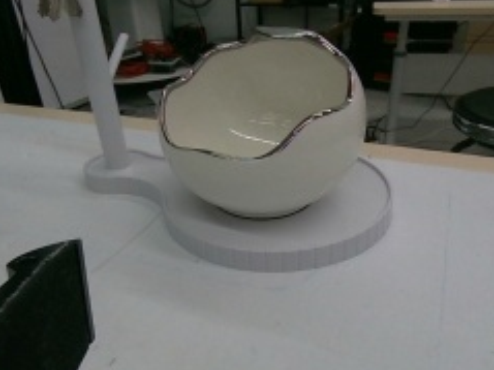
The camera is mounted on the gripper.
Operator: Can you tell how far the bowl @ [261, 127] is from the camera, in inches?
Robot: About 12.8 inches.
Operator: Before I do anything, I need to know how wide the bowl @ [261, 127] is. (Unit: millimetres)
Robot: roughly 123 millimetres
